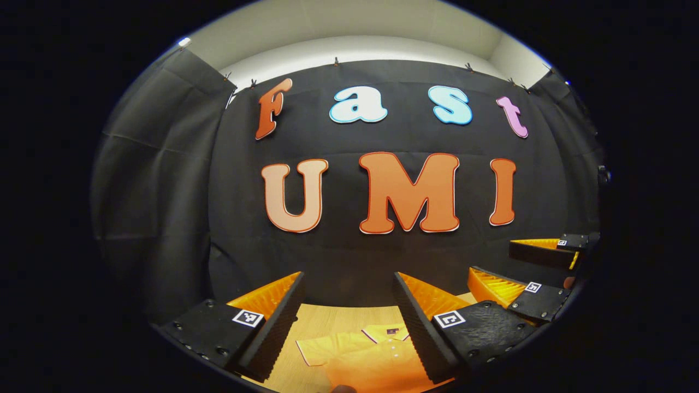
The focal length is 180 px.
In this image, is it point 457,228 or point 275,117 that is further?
point 275,117

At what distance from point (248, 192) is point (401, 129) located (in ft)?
2.194

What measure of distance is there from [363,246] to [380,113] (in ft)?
1.821

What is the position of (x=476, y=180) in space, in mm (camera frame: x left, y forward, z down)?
(-463, 514, -82)

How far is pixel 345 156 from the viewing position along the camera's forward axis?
594 millimetres

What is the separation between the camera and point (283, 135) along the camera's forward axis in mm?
639

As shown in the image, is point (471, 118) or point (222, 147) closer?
point (471, 118)

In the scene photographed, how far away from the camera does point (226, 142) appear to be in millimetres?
646

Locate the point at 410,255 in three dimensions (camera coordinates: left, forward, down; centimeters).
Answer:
(-21.4, 56.5, 22.1)

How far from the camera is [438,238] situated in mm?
544

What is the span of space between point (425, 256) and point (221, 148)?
1.033m

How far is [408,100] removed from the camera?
0.558 metres

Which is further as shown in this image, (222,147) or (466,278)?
(222,147)

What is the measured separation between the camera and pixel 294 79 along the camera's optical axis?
2.117ft

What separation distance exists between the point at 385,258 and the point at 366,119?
579 millimetres

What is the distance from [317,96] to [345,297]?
954 mm

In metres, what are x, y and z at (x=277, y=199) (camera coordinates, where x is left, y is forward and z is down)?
(0.279, 0.630, -0.006)

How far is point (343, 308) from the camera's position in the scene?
22.42 inches

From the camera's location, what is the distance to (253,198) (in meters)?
0.652

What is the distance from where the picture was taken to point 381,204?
0.573m

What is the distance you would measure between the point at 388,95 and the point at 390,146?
0.262 m
